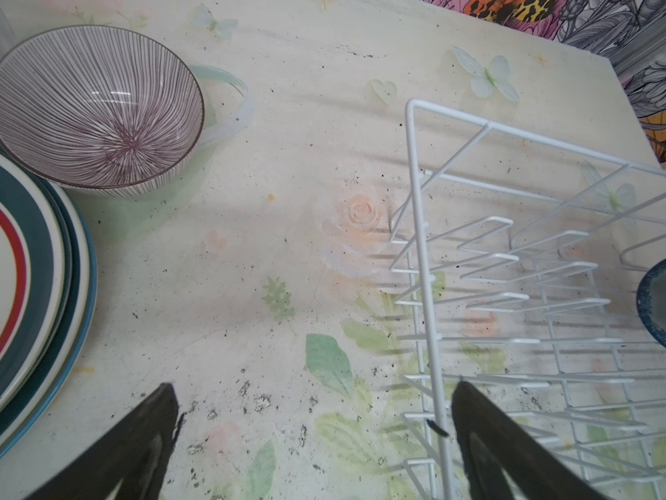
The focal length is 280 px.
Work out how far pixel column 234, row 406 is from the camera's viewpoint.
The depth is 0.194 m.

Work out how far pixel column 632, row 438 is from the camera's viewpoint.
The depth is 0.303 m.

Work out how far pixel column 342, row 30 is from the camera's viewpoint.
The depth is 0.335 m.

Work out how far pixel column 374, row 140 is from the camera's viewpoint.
The depth is 0.302 m.

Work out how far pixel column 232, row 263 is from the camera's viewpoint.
The depth is 0.218 m.

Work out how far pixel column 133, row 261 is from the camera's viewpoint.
The depth is 0.194 m.

